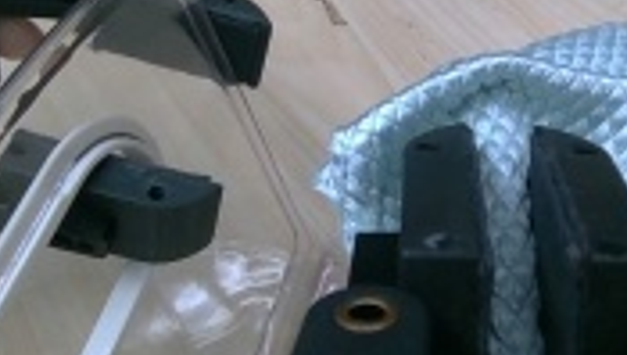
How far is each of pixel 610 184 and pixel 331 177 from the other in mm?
38

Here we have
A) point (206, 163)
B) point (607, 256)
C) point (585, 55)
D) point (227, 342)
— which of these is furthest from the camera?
point (206, 163)

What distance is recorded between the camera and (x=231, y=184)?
0.978 feet

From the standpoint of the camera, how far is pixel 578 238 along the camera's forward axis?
0.074m

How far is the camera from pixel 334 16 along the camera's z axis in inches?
13.27

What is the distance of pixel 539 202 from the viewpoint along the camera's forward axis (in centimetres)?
9.2

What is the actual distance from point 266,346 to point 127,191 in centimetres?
12.3

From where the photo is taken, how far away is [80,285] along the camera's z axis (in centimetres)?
28.8

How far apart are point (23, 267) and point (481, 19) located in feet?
0.765

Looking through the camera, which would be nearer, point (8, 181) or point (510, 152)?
point (510, 152)

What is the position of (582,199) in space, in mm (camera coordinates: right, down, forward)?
(29, 2, 81)

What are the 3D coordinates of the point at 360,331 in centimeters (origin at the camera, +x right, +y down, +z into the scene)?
(0.4, 1.3, 6.6)

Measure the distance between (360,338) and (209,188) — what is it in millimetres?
92

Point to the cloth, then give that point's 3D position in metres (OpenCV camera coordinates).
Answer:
(614, 87), at (0.047, -0.014, 0.116)

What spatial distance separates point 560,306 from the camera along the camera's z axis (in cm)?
7.9

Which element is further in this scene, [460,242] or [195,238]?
[195,238]

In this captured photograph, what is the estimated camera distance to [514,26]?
0.314 meters

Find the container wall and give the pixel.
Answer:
[23, 116]

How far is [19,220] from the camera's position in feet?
0.452
